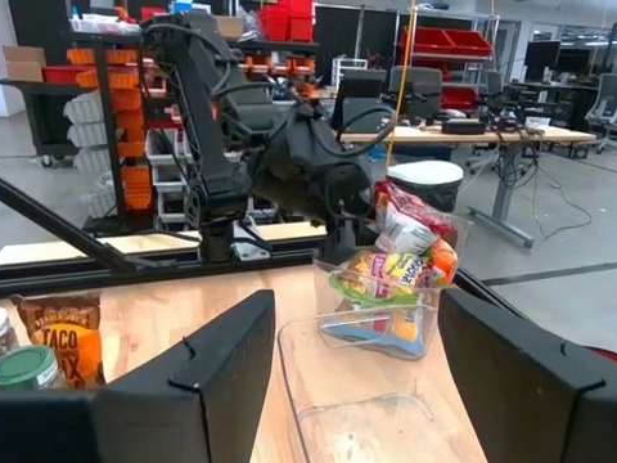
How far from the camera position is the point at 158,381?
0.060m

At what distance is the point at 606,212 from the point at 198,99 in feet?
12.107

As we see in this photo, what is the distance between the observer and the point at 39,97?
341.8 cm

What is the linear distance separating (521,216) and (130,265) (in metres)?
3.177

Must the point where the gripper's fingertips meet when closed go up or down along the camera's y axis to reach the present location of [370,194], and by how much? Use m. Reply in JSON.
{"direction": "up", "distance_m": 0.065}

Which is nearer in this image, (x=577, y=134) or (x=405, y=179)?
(x=405, y=179)

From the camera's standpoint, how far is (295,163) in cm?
44.4

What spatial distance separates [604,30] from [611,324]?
14.892 feet

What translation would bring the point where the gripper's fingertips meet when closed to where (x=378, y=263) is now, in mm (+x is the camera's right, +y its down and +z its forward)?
(78, 22, 425)

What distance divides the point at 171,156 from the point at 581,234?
2.744 metres

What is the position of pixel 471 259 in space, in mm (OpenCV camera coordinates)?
(990, 168, 2509)

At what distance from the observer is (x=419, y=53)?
4181mm

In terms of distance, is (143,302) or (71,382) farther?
(143,302)

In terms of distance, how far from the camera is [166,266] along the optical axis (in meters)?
0.648

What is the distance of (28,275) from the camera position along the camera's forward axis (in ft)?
2.039

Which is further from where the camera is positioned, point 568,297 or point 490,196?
point 490,196

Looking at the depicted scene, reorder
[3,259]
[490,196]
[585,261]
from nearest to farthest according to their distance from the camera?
[3,259] < [585,261] < [490,196]

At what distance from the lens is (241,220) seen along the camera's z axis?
0.696 metres

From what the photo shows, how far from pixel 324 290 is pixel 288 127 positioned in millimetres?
220

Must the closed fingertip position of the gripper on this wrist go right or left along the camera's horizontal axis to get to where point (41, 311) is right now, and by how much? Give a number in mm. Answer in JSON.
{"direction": "left", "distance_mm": 263}

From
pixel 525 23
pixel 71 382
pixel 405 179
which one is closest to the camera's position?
pixel 71 382

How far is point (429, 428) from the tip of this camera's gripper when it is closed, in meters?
0.366

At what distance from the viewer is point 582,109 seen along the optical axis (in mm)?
5183

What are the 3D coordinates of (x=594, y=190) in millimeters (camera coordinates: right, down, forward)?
(2656, -376, 3783)

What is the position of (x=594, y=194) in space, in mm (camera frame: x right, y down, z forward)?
(2601, -333, 3704)

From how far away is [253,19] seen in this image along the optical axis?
2.067m
